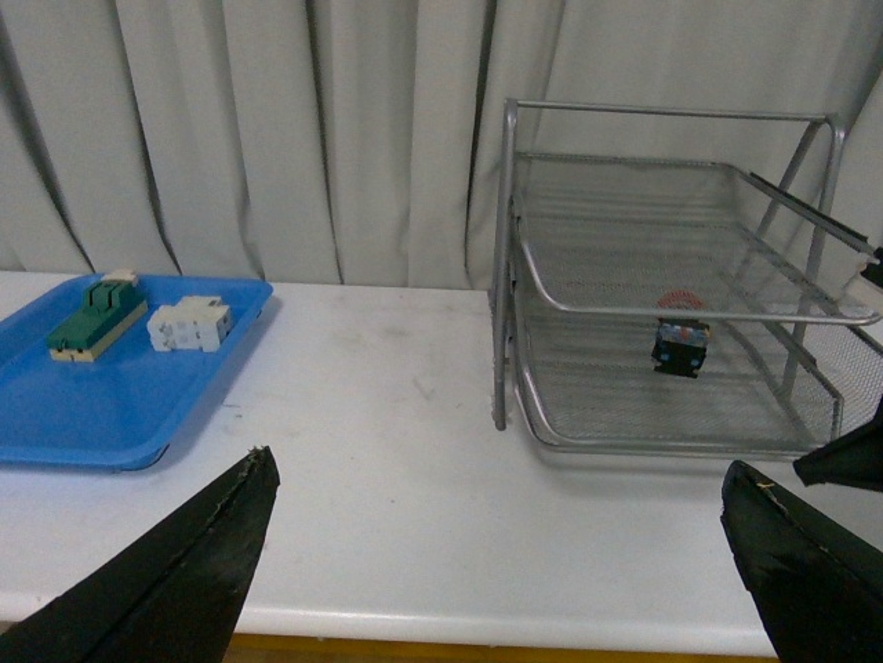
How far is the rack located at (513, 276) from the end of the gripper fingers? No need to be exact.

0.39 m

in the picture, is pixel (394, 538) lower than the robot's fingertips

yes

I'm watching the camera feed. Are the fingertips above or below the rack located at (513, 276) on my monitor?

below

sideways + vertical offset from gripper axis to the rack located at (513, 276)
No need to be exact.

right 0.05 m and down 0.12 m

